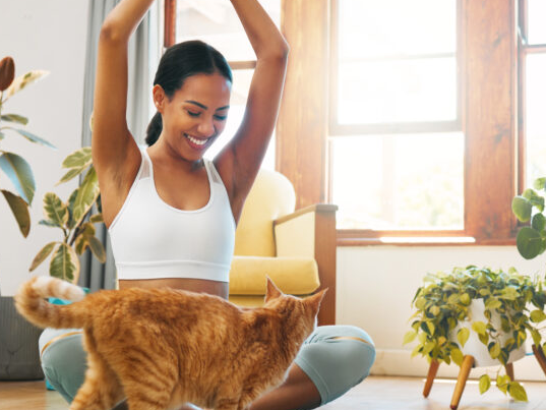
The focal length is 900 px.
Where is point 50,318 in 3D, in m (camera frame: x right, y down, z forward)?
(-0.36, 0.18, 1.42)

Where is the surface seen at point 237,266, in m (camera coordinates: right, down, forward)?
(-0.14, 0.23, 3.39)

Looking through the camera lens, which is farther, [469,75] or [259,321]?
[469,75]

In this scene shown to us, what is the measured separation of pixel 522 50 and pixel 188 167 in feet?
10.4

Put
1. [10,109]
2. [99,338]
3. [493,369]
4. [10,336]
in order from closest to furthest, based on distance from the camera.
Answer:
[99,338] < [10,336] < [493,369] < [10,109]

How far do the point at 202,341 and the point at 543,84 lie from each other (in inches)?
136

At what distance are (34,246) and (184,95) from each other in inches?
137

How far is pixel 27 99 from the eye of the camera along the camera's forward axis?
16.6 feet

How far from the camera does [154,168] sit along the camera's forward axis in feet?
5.69

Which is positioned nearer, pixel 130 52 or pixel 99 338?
pixel 99 338

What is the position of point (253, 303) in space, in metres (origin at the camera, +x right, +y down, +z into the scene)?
(-0.07, 0.37, 3.36)

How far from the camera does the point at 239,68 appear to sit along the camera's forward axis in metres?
4.95

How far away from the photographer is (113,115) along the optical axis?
5.35 feet

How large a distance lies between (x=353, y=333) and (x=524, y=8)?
10.0 ft

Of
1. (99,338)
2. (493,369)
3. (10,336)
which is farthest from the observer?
(493,369)

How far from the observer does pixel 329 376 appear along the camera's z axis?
1917 millimetres

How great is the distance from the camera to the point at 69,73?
197 inches

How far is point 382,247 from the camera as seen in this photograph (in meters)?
4.48

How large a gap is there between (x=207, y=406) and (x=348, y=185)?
3.23 meters

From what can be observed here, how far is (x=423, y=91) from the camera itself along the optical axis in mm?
4643

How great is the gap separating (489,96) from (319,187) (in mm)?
945

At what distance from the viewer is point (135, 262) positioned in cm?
165

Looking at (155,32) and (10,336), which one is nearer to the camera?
(10,336)
